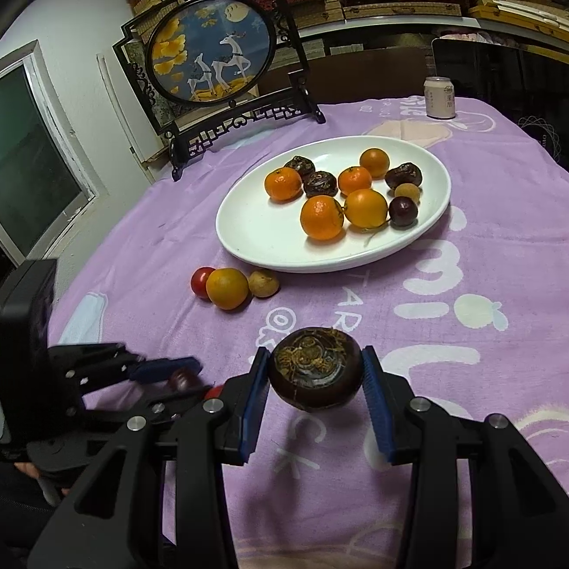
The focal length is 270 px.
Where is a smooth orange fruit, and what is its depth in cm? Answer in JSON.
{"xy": [322, 214], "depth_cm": 22.5}
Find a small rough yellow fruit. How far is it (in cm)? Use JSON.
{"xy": [264, 285], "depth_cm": 22.0}
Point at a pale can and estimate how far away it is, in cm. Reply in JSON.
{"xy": [439, 91], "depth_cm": 39.1}
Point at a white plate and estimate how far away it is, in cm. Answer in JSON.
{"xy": [261, 232], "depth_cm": 28.6}
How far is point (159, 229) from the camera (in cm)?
37.7
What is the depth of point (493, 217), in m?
0.223
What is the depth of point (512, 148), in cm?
29.8
